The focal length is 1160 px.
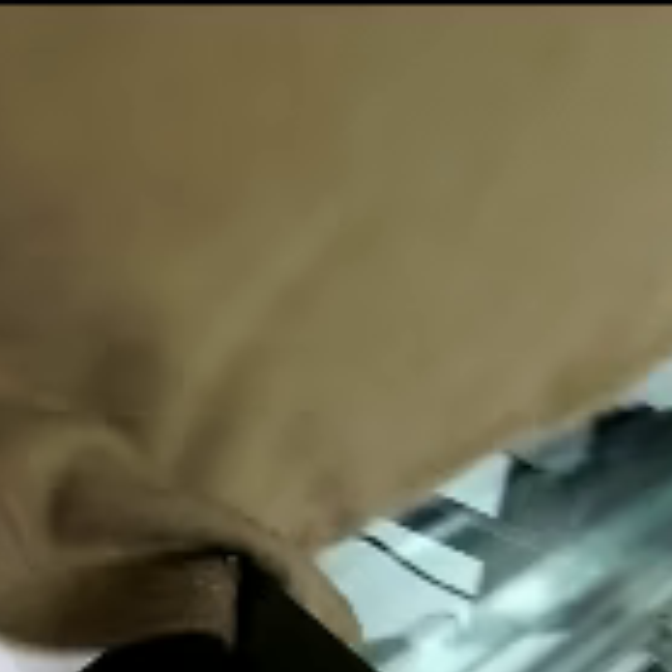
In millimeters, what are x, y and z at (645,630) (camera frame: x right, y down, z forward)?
(139, 133, 527)

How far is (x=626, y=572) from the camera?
1.517 ft

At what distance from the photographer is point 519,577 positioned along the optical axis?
37.5 centimetres

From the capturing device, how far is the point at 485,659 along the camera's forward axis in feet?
1.29

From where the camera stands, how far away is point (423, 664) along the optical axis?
0.35 meters

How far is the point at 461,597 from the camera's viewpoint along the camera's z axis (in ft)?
1.14

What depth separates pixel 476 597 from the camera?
355 mm

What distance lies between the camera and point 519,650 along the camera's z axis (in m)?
0.41

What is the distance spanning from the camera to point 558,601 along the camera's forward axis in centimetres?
41.7

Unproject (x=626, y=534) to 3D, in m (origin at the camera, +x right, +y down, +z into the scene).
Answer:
(0.107, 0.073, 0.436)

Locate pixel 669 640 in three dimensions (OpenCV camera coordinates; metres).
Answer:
(0.149, 0.136, 0.526)

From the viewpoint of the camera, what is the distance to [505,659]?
0.41 m
